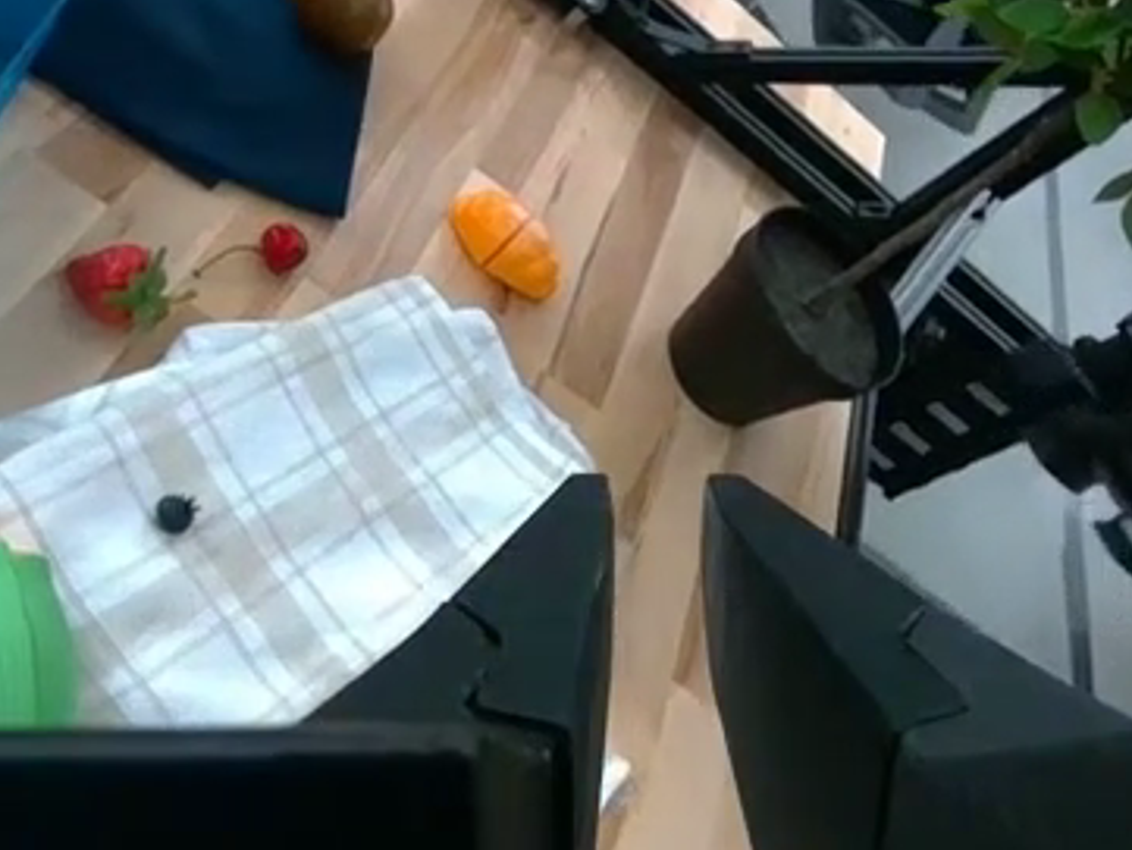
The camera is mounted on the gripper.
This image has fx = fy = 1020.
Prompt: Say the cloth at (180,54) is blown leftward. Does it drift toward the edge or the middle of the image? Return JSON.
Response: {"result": "the edge"}

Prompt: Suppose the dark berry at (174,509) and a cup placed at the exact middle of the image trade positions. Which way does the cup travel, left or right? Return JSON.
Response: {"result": "left"}

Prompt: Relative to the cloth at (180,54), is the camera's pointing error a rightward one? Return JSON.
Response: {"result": "yes"}

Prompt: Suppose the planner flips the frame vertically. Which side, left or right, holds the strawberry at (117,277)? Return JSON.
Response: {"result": "left"}

